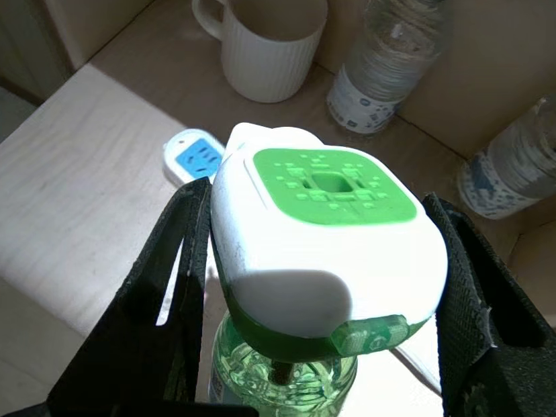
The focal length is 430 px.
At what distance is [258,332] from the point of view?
0.288 ft

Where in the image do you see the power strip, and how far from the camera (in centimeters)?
[190,158], 39.7 centimeters

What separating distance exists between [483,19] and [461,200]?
0.610ft

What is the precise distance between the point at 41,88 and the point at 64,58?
2.681 ft

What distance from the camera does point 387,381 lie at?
386mm

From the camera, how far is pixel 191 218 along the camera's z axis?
0.346 ft

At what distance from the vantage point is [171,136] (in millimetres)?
435

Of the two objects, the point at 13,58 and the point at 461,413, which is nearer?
the point at 461,413

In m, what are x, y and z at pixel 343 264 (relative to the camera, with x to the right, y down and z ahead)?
(0.013, 0.011, 0.084)

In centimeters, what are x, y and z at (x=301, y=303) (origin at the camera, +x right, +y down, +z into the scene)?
(0.4, 1.8, 8.2)

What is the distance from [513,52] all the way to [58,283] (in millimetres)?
430

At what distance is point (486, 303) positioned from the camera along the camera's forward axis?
91 mm

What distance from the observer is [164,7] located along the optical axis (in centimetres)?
49.0

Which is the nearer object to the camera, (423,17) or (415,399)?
(423,17)

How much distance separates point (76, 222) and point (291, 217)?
1.158ft

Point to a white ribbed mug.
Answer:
(268, 39)

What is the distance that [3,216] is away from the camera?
1.251 feet

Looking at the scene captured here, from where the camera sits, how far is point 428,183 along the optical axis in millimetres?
466

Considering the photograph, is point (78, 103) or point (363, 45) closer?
point (363, 45)
